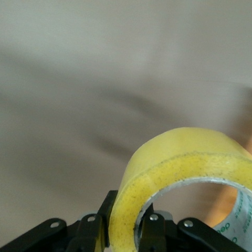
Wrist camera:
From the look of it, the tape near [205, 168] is 10.5 centimeters from the camera.
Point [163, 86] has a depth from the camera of 33.6 centimeters.
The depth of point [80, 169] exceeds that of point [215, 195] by 7.8 centimeters.
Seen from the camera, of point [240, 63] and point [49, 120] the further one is point [49, 120].
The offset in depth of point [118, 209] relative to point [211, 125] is -20.2 centimeters.
